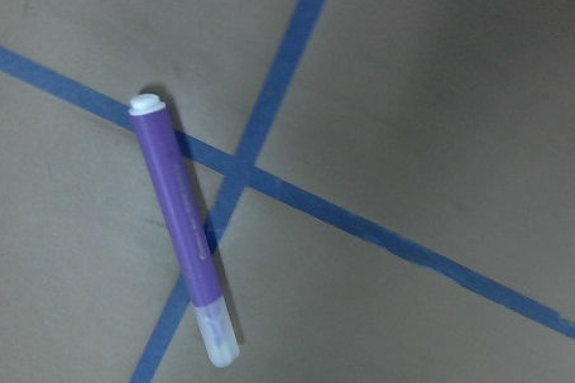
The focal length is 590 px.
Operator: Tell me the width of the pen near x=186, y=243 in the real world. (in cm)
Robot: 1.5
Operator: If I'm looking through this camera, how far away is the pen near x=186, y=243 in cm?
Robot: 27.0
